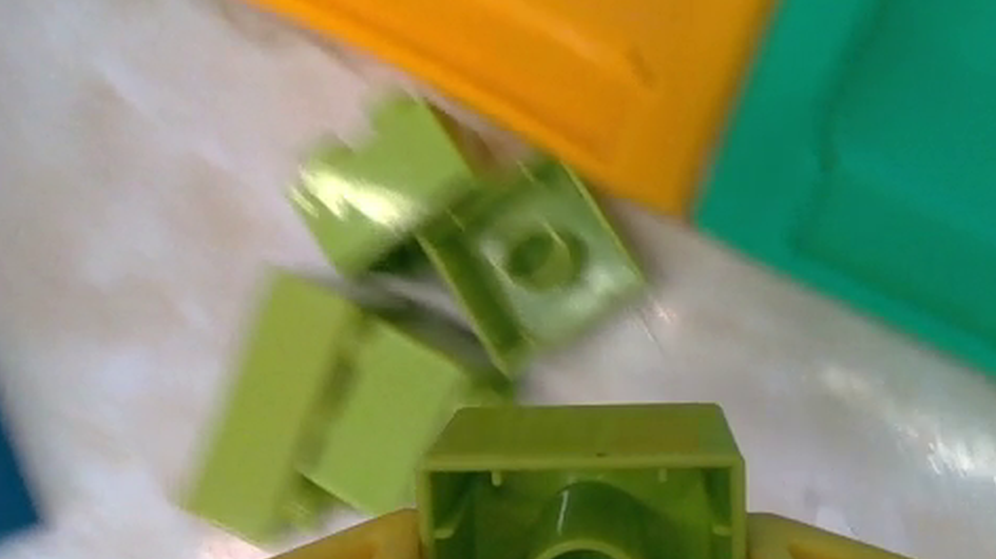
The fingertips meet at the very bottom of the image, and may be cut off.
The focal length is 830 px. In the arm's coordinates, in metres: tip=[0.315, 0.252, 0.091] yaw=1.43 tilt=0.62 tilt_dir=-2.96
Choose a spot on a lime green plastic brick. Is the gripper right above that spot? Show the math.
Lime green plastic brick: pixel (583, 528)
Where the gripper would land: (586, 554)
Gap right in the picture ≈ 0.002 m
Gap up in the picture ≈ 0.005 m
Picture right, in the arm's axes = (cos(yaw), sin(yaw)) = (cos(1.43), sin(1.43)) = (0.140, 0.990)
Picture up, in the arm's axes = (-sin(yaw), cos(yaw)) = (-0.990, 0.140)
Move = gap right × picture right + gap up × picture up = 0.002 × (0.140, 0.990) + 0.005 × (-0.990, 0.140) = (-0.005, 0.003) m
Target = tip + move = (0.315, 0.252) + (-0.005, 0.003) = (0.310, 0.255) m
Distance to move = √((-0.005)² + 0.003²) = 0.006 m
Lined up (within 0.02 m)? 0.006 < 0.02, so yes
